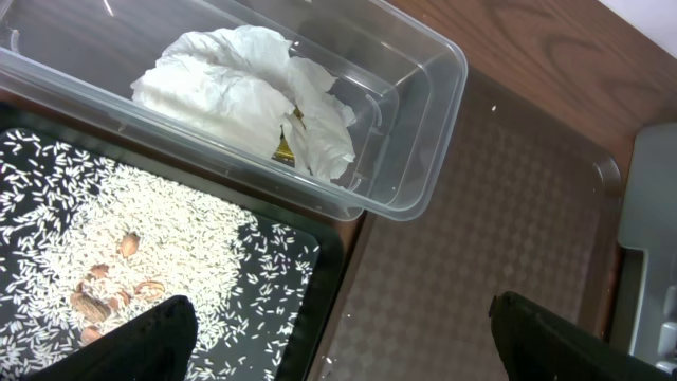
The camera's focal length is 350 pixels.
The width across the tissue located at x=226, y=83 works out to 13.6 centimetres.
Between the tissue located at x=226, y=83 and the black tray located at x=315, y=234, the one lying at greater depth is the black tray.
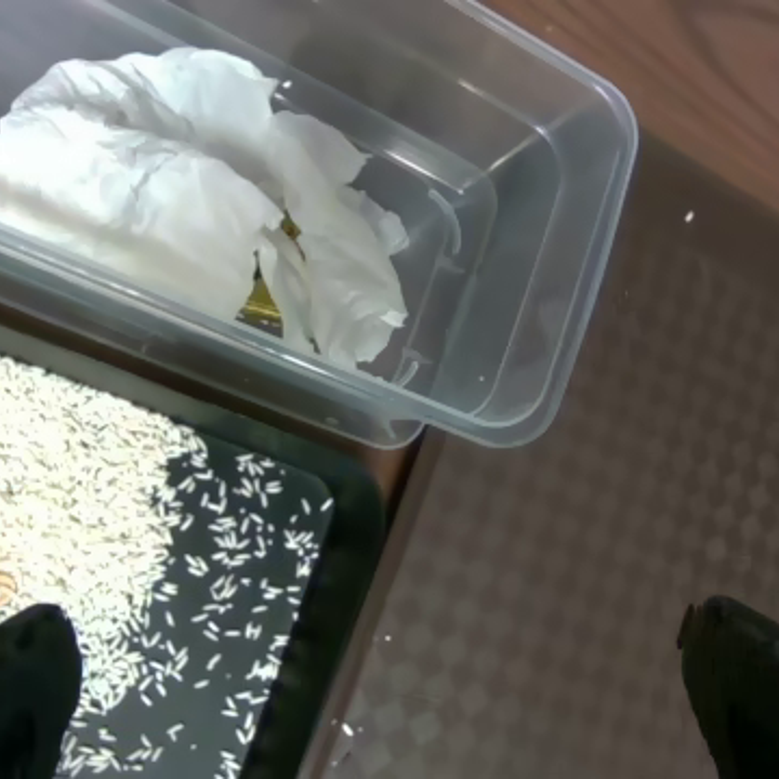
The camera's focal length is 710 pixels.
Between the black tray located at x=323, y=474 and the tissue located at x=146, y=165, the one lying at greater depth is the black tray.
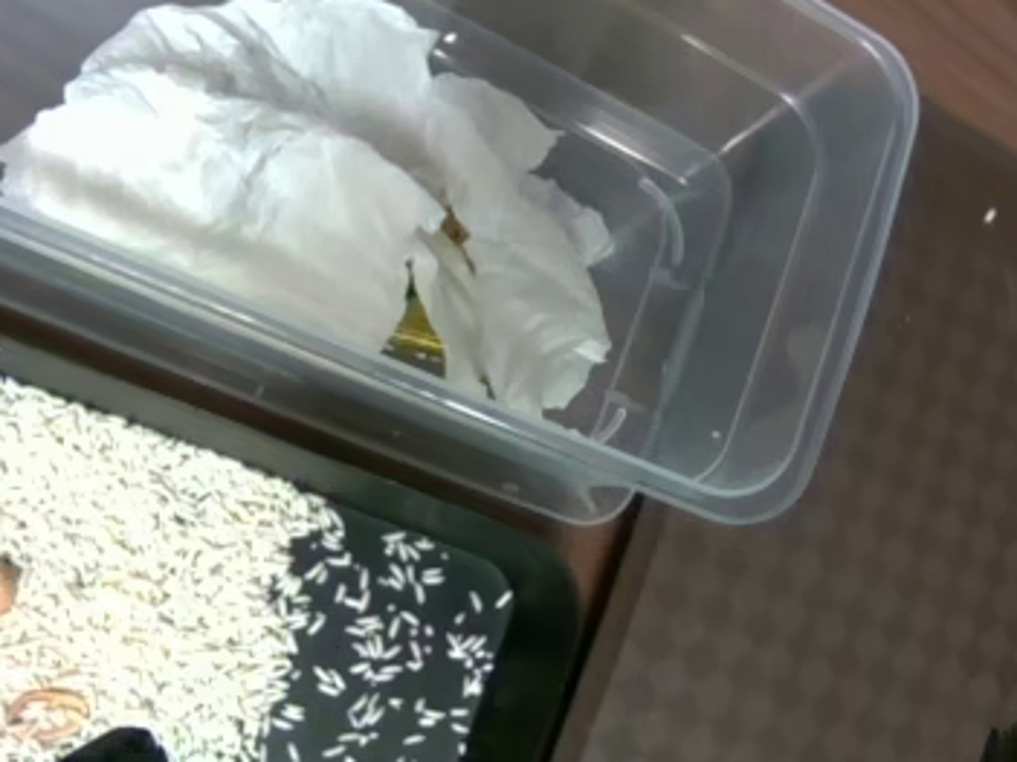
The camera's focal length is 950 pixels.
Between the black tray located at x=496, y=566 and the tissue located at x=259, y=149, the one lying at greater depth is the black tray.
